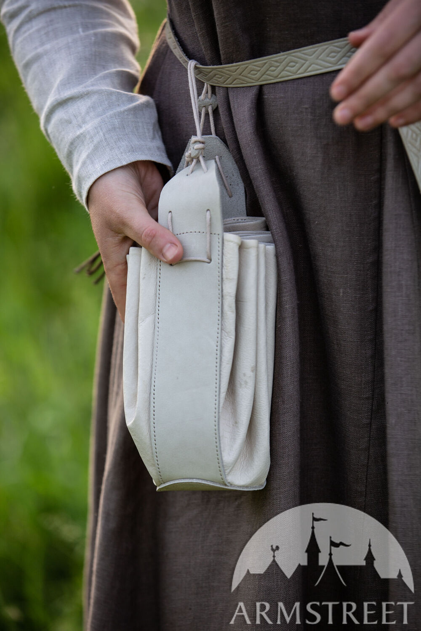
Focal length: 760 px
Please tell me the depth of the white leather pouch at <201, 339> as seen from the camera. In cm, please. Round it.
63 cm

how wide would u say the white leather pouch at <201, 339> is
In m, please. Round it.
0.12 m

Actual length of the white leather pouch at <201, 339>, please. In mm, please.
295 mm

